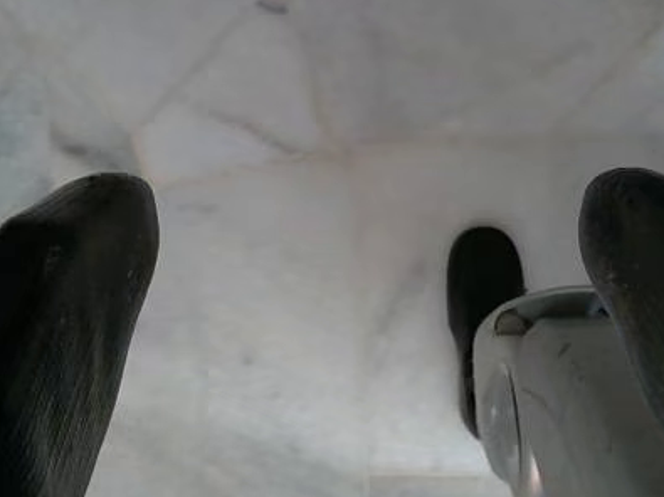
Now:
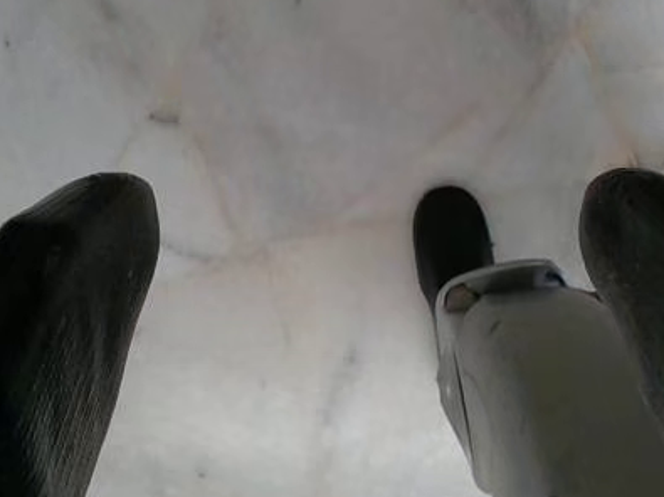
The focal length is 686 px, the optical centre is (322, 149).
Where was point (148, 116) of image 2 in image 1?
[257, 3]
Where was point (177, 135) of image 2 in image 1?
[282, 25]
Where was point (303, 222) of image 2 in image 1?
[393, 130]
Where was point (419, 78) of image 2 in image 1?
[533, 8]
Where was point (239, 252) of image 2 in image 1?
[324, 149]
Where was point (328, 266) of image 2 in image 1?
[410, 177]
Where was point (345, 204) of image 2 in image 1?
[438, 119]
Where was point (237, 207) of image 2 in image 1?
[330, 105]
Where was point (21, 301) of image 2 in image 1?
on the gripper
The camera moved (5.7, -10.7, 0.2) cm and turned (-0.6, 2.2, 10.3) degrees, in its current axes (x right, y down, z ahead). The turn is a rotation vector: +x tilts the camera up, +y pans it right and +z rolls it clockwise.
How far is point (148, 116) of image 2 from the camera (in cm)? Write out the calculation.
Same point in image 1: (257, 3)
Lens distortion: small
Without the rotation = (257, 3) rotated by (0.6, -2.2, -10.3) degrees = (204, 11)
Parallax in y = 11 - 116 = -105 px
Pixels from centre = 11 - 149 = -138 px
Depth = (focal length * move down - pixels from centre * move ahead) / parallax = (686 * (-10.7) - (-138) * 0.2) / (-105) = (-7340.2 - (-27.6)) / (-105) = -7312.6 / (-105) = 69.6 cm
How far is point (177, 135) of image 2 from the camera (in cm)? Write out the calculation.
Same point in image 1: (282, 25)
Lens distortion: small
Without the rotation = (282, 25) rotated by (0.6, -2.2, -10.3) degrees = (233, 29)
Parallax in y = 29 - 135 = -106 px
Pixels from centre = 29 - 149 = -120 px
Depth = (focal length * move down - pixels from centre * move ahead) / parallax = (686 * (-10.7) - (-120) * 0.2) / (-106) = (-7340.2 - (-24)) / (-106) = -7316.2 / (-106) = 69.0 cm
